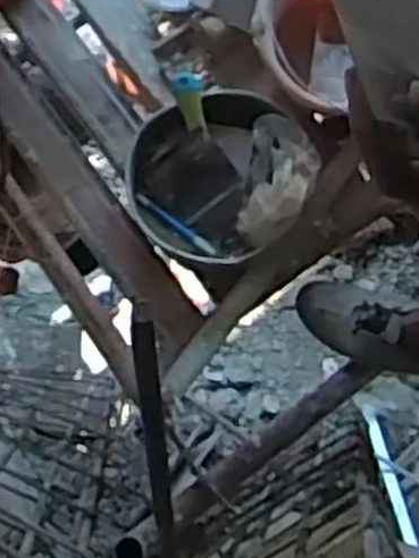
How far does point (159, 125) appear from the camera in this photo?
129.6 cm

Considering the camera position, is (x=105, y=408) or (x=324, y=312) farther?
(x=105, y=408)

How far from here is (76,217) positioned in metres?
1.34

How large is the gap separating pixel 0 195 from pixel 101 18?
326 mm

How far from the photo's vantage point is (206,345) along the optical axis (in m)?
1.30

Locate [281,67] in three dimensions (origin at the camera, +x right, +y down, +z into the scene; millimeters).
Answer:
(97, -287, 1214)

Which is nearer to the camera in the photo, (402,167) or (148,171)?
(402,167)

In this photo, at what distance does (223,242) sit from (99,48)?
0.38m

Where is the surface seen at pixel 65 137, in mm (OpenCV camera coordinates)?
(-220, -216, 1370)

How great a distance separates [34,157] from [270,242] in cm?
38.1

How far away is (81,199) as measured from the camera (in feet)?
4.43

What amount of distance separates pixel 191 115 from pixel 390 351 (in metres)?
0.43

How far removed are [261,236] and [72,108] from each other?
36.7 centimetres

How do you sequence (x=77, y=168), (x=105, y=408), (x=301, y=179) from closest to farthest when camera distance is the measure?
(x=301, y=179) → (x=77, y=168) → (x=105, y=408)

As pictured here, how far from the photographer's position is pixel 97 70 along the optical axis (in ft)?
4.62

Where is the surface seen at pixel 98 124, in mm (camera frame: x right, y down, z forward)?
(-170, -237, 1375)

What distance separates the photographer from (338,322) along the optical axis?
4.238 ft

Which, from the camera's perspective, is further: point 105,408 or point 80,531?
point 105,408

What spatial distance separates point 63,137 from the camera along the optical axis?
137.0 cm

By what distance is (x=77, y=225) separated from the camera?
1.34 m

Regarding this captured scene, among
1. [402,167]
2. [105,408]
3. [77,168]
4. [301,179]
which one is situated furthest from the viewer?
[105,408]

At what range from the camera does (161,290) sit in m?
1.34

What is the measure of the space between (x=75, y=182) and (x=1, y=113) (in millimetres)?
157
